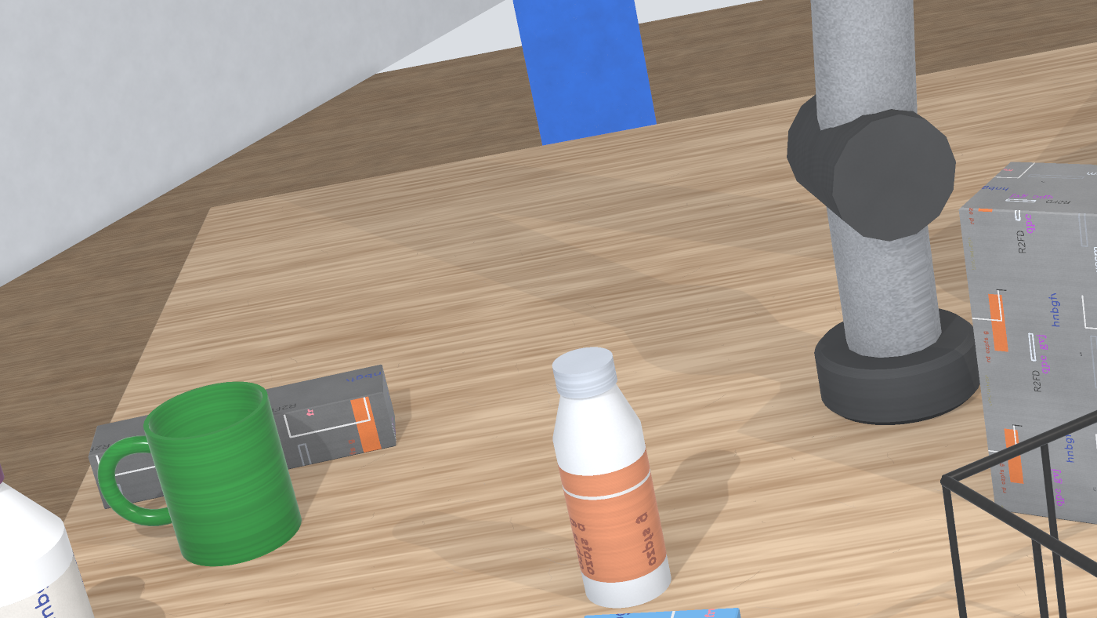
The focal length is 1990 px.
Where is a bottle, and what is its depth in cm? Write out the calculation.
Position in the image: (607, 483)
Opposite edges: (563, 486), (649, 468)
Size in the image = √((649 - 563)² + (486 - 468)²) = 88 px
Physical size ≈ 4.4 cm
Distance from the camera = focal length × physical size / size in the image = 1990 × 4.4 / 88 = 99.5 cm
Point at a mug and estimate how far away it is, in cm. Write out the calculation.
Position in the image: (213, 474)
Opposite edges: (109, 505), (284, 457)
Size in the image = √((284 - 109)² + (505 - 457)²) = 181 px
Physical size ≈ 10.8 cm
Distance from the camera = focal length × physical size / size in the image = 1990 × 10.8 / 181 = 118.7 cm
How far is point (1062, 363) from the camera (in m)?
0.952
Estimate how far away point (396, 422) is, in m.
1.252
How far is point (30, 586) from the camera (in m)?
0.931
